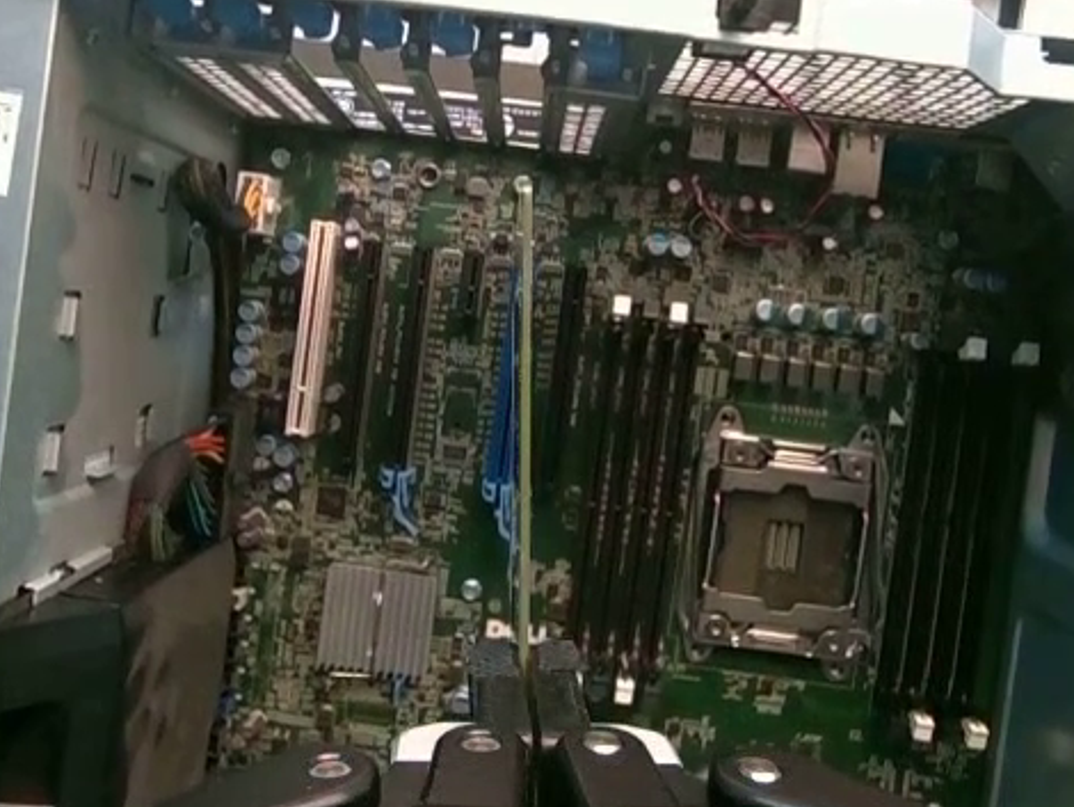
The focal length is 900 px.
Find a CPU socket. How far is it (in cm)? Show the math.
Location: (780, 522)
Edges: (772, 651), (797, 443)
Size in the image = sqrt((797 - 772)^2 + (651 - 443)^2) = 209 px
Actual size: about 8.3 cm
Distance = focal length * actual size / size in the image = 900 * 8.3 / 209 = 35.7 cm
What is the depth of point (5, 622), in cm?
23.2
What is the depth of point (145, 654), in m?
0.269
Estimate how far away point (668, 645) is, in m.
0.361
